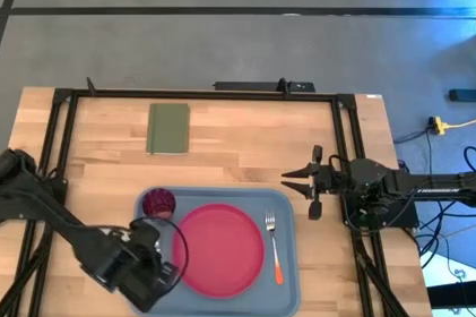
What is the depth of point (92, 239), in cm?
62.7
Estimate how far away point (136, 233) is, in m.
0.769
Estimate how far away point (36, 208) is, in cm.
62.0
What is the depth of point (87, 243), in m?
0.624
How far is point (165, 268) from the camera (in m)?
0.759
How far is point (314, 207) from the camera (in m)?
0.870
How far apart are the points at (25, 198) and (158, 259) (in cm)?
31.1
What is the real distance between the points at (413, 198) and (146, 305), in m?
0.704
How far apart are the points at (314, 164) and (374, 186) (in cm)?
14.6
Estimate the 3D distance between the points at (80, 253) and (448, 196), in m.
0.864
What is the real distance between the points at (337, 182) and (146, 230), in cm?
47.4
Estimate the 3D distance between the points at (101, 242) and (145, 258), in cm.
16.2
